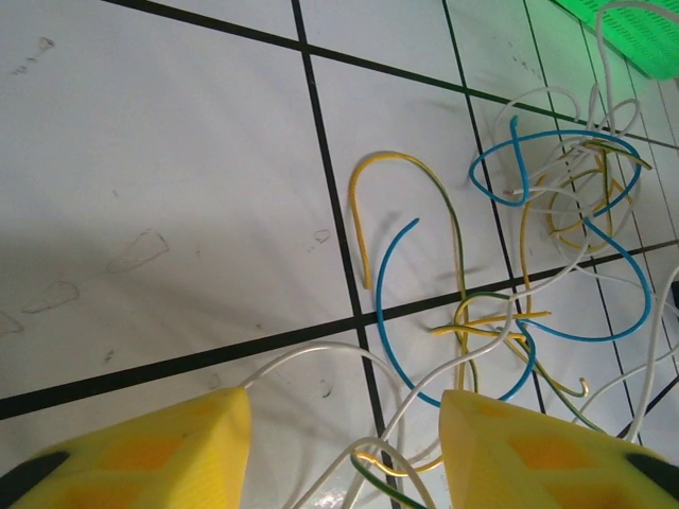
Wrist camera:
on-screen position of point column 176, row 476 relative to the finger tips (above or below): Below.
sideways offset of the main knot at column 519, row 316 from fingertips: Right by 8.2 cm.
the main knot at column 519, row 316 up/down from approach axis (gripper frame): Down by 3.8 cm.
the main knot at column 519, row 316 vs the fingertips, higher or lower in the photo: Higher.
